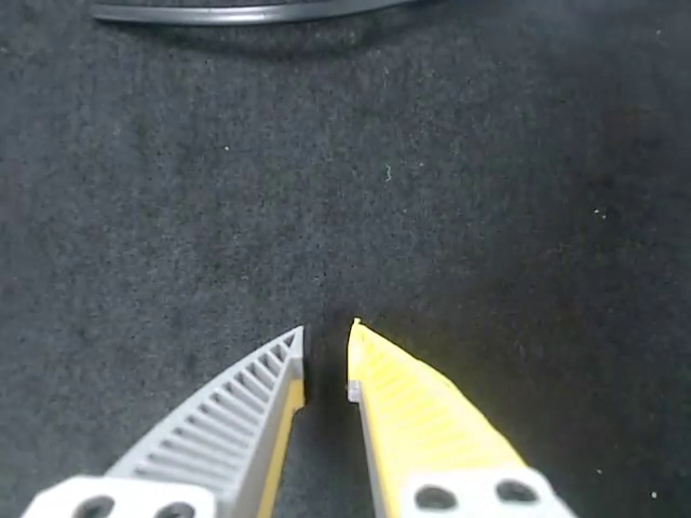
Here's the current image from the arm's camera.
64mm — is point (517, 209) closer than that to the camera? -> no
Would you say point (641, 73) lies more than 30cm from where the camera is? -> no
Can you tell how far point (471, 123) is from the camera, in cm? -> 14.0cm
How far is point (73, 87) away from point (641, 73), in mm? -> 163mm
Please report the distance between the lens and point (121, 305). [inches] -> 5.4in
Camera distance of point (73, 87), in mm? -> 142mm
